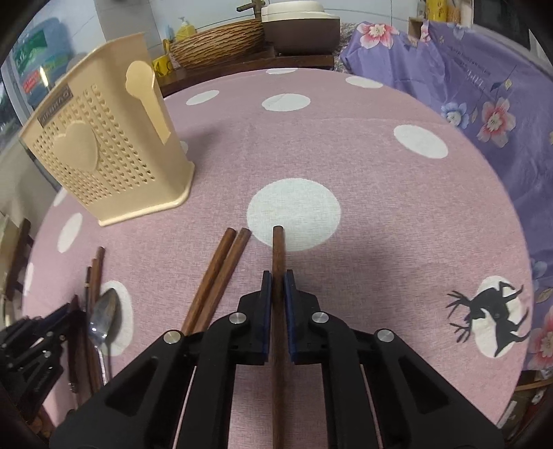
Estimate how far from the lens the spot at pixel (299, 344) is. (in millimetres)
Approximately 67mm
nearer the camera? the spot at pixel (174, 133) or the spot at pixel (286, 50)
The spot at pixel (174, 133)
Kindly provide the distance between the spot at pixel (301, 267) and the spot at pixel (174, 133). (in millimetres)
Approximately 162mm
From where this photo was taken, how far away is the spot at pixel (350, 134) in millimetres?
Approximately 209mm
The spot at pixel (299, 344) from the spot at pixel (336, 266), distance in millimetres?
Approximately 72mm
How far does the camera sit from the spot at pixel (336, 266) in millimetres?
Approximately 131mm
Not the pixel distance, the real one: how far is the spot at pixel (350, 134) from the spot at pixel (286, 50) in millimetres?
Approximately 496mm
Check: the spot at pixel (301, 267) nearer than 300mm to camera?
Yes
